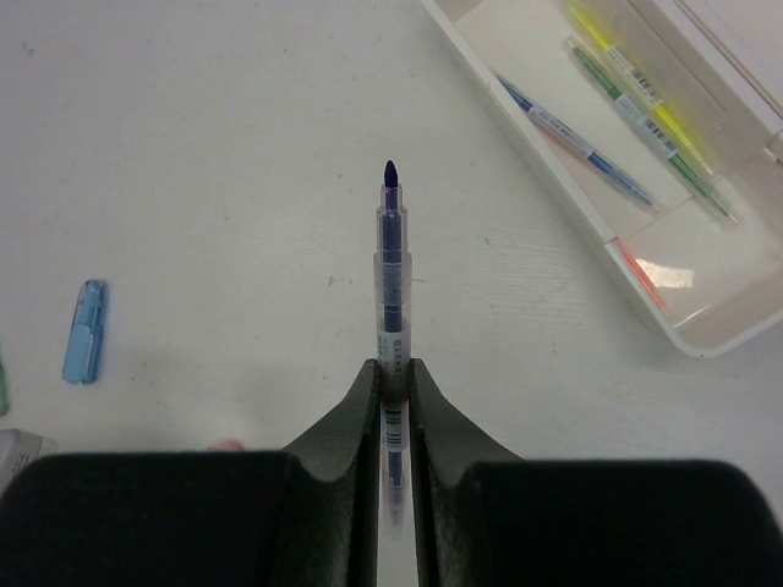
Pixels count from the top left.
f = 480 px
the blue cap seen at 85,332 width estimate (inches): 1.0
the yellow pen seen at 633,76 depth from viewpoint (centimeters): 28.8
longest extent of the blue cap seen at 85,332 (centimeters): 8.3
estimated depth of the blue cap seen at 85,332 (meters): 0.381
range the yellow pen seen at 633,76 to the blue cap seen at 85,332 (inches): 17.1
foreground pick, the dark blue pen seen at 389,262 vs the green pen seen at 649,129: dark blue pen
